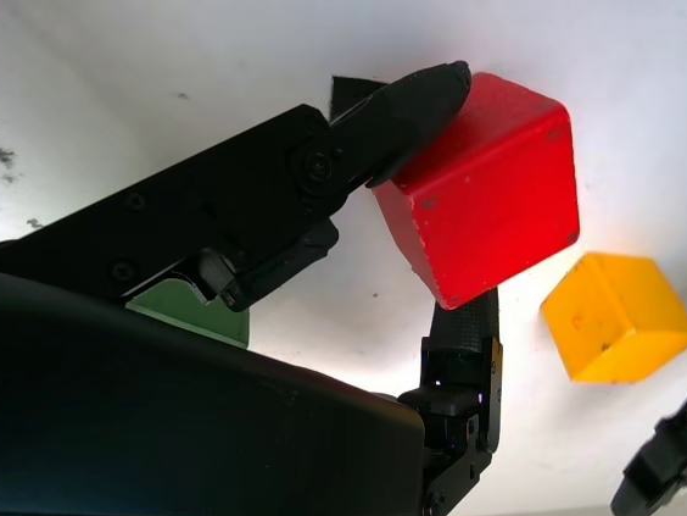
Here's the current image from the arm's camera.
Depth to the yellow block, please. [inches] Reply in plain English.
The camera is 8.6 inches from the yellow block.
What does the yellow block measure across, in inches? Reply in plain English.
About 2.5 inches, judging by the image.
